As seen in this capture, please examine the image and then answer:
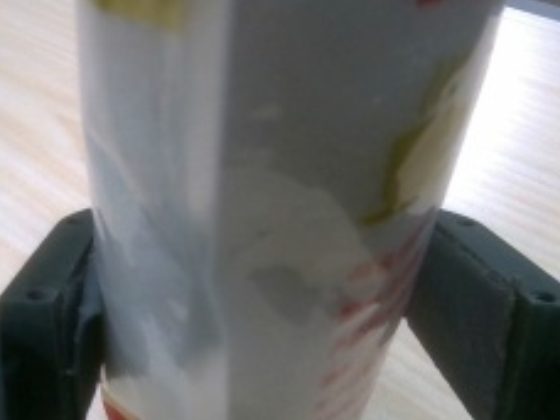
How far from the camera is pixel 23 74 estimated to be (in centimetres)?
27.4

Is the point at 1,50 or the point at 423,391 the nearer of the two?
the point at 423,391

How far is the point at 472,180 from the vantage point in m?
0.255

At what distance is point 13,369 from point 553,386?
0.069m

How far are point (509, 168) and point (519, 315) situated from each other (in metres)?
0.210

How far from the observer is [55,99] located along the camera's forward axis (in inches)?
10.26

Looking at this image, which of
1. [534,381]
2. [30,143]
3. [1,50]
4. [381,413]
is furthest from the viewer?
[1,50]

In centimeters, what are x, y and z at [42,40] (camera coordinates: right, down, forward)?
(-14.2, -10.2, 30.3)

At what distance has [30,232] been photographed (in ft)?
0.635

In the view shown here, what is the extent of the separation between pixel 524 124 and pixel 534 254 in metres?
0.100

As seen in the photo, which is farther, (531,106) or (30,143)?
(531,106)

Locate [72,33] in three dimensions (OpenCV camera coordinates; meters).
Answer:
(-0.128, -0.109, 0.313)

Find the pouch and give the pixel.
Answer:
(283, 97)

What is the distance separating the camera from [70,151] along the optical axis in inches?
9.14

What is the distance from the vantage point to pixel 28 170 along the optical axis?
0.717 feet

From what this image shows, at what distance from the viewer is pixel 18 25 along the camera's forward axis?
1.025 feet

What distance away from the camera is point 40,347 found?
0.208 ft
